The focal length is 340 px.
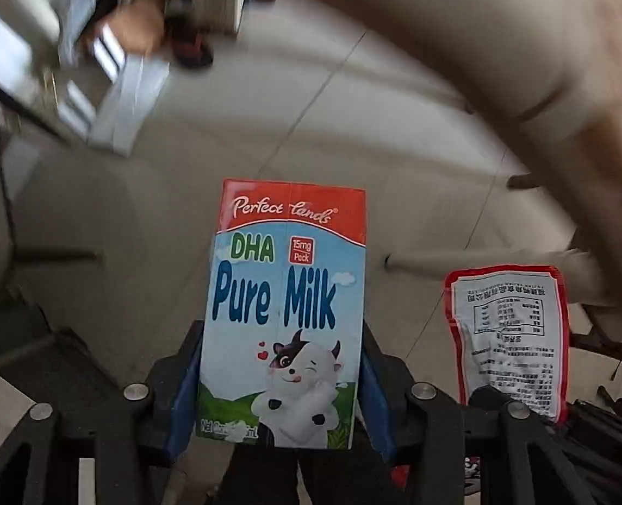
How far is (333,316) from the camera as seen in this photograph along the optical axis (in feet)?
0.318

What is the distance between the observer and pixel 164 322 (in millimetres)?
735

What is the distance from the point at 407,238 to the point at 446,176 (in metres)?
0.228

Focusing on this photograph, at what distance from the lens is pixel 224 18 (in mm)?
697

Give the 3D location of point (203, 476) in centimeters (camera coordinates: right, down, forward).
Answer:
(-27.1, 61.2, 71.8)

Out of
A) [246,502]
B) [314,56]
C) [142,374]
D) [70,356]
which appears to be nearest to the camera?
[246,502]

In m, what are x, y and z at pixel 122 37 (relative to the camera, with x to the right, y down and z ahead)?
(-0.456, -0.535, 0.599)

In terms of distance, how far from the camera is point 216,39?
2.521 feet

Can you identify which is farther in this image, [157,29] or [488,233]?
[488,233]

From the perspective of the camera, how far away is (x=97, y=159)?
0.702 m

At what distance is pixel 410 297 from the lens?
866 millimetres

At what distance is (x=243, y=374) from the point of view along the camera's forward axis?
0.299 ft

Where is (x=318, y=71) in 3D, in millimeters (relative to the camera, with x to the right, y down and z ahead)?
(30, -497, 827)

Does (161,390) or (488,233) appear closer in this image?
(161,390)

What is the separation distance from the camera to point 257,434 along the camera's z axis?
8.7 cm

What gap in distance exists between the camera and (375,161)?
852mm

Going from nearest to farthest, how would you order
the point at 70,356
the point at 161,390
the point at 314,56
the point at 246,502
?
the point at 161,390 < the point at 246,502 < the point at 70,356 < the point at 314,56

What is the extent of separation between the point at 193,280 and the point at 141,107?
466 millimetres

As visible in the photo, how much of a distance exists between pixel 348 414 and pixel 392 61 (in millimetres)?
1034

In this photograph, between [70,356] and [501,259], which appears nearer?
[501,259]

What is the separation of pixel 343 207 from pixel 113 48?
0.849 m

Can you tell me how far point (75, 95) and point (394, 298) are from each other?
93.5 centimetres

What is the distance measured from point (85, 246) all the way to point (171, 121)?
388 millimetres
